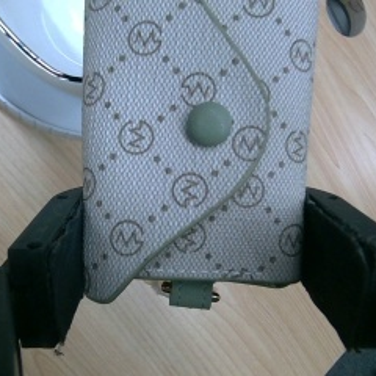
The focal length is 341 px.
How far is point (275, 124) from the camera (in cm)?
8.2
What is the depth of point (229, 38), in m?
0.080
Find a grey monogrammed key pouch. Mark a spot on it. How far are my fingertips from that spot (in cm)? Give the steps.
Where the fingertips would meet: at (190, 214), depth: about 11.2 cm
Grey monogrammed key pouch: at (196, 134), depth: about 8.0 cm
Ahead = object depth - fingertip depth = 8.0 - 11.2 = -3.2 cm
Right of the fingertips: about -0.1 cm
Down from the fingertips: about -2.1 cm
Straight-line distance = sqrt(ahead^2 + right^2 + down^2) = sqrt((-3.2)^2 + (-0.1)^2 + (-2.1)^2) = 3.8 cm
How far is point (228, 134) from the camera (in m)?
0.080
